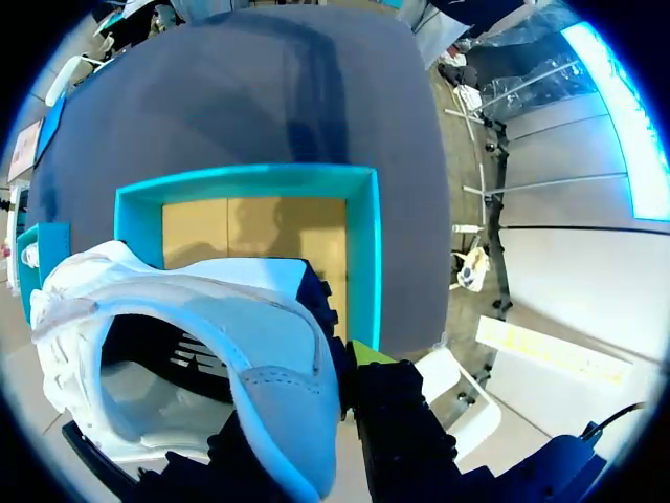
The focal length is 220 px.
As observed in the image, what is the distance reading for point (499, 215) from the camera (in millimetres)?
1273

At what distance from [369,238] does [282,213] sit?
170 millimetres

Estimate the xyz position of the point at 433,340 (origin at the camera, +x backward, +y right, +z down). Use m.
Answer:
(-0.459, 0.238, 0.198)

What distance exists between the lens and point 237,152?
1.150 ft

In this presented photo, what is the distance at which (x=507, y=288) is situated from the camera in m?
1.470

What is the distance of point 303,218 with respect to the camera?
1.243ft

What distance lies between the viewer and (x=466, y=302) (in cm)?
139.3

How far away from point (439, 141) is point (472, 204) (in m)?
1.181

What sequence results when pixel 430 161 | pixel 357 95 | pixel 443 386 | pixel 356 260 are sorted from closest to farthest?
pixel 356 260
pixel 357 95
pixel 430 161
pixel 443 386

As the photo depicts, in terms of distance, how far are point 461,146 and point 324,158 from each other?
4.785 ft

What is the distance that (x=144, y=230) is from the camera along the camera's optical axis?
27.1 centimetres

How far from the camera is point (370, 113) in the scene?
0.387m

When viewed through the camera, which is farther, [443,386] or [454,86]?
[454,86]

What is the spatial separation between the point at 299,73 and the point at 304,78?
0.017 meters

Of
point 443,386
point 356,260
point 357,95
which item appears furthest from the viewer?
point 443,386

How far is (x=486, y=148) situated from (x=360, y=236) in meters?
1.797

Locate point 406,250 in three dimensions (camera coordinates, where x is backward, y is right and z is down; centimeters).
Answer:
(-42.4, 14.6, -1.0)

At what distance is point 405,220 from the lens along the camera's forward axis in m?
0.418

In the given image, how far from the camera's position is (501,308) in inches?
55.39

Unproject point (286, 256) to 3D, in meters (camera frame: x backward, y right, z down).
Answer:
(-0.379, -0.081, 0.000)

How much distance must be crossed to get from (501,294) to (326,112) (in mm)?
1914

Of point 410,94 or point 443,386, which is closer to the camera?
point 410,94

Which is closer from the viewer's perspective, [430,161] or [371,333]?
[371,333]
